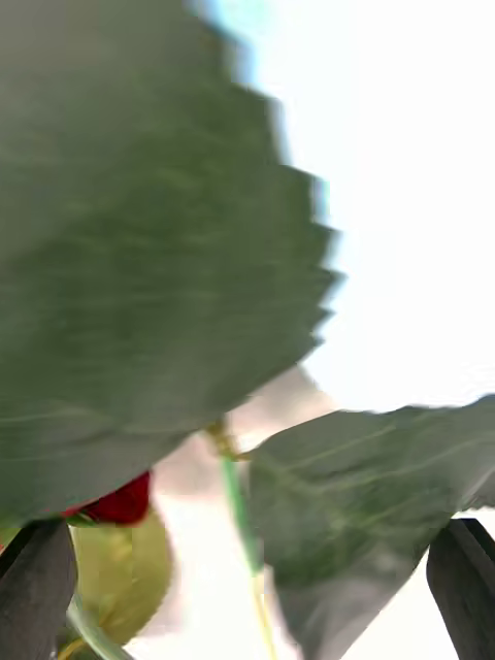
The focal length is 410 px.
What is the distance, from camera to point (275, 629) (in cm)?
15.6

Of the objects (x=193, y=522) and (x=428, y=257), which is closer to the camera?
(x=428, y=257)

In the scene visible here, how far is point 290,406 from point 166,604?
0.338ft

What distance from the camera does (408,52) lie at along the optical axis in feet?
0.330

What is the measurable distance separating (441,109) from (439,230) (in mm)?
30

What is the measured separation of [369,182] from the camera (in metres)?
0.110

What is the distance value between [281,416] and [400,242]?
0.064 meters

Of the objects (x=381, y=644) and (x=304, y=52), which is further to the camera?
(x=381, y=644)

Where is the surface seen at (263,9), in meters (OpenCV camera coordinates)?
(0.005, -0.083, 0.104)

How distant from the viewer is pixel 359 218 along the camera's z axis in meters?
0.113

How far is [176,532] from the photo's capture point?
0.152 metres

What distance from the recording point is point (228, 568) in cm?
15.3

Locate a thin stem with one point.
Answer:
(237, 505)

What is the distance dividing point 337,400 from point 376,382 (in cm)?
1.3

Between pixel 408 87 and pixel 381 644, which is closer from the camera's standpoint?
pixel 408 87

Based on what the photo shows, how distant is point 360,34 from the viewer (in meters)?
0.101

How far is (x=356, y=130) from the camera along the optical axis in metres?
0.107

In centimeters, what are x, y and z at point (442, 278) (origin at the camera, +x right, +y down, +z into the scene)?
(5.6, -1.5, 11.3)
